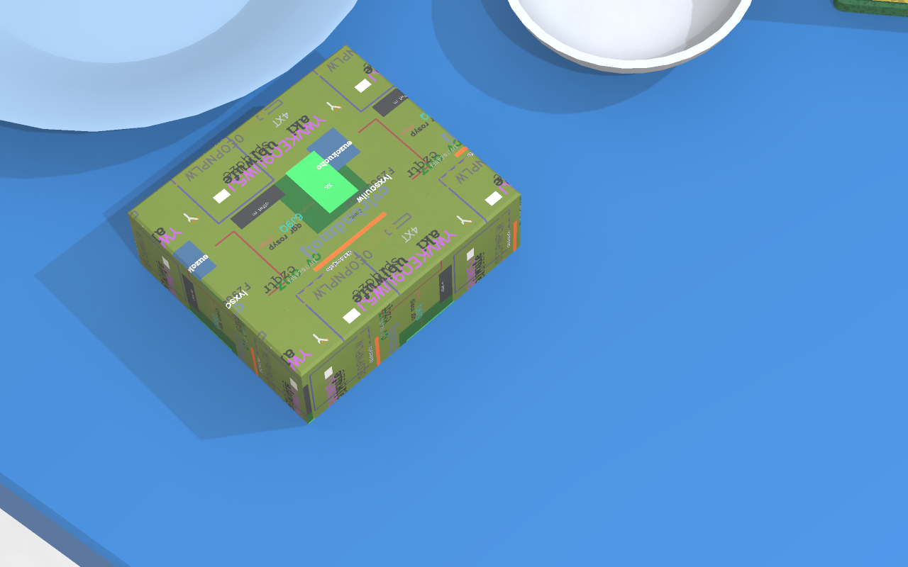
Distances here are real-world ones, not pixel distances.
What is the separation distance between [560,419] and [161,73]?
0.549 ft

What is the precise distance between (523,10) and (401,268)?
0.103 meters

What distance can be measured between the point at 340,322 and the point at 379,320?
12 millimetres

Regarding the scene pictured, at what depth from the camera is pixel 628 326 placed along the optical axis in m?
0.656

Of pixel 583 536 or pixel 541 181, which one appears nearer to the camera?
pixel 583 536

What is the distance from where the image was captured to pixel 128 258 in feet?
2.198

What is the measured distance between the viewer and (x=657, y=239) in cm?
67.0

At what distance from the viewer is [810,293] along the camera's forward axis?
2.167 feet

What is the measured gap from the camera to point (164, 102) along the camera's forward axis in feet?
2.217

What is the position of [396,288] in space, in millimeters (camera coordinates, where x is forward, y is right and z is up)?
(628, -16, -1)

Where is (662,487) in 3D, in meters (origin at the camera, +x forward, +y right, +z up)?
(0.629, 0.058, -0.057)

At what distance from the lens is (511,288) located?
663 millimetres

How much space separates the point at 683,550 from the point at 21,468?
0.187 meters

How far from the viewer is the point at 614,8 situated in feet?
2.326

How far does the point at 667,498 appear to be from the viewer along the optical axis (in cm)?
62.8

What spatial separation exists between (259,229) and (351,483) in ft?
0.251

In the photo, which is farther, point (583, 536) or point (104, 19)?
point (104, 19)

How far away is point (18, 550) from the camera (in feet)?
4.315

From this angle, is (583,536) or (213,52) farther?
(213,52)

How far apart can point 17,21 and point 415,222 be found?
0.522 ft

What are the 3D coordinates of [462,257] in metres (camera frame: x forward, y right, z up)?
(0.643, 0.003, 0.007)
